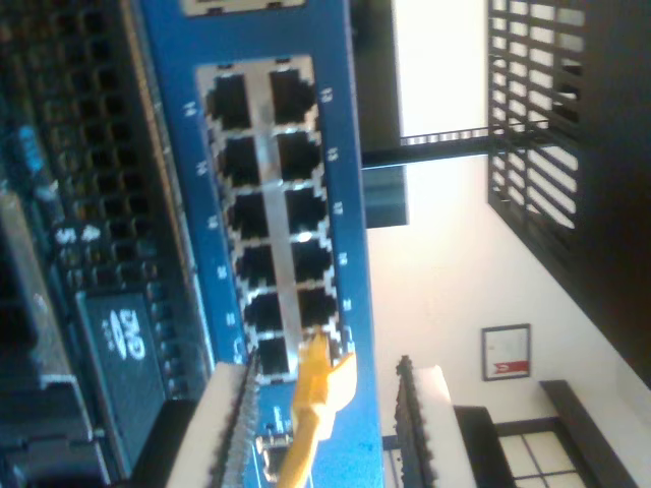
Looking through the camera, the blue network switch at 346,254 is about 16.0cm away.
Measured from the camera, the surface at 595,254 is 37.7cm away.
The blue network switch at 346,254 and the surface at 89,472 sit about 9.1cm from each other.
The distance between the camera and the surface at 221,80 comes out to 14.0cm.
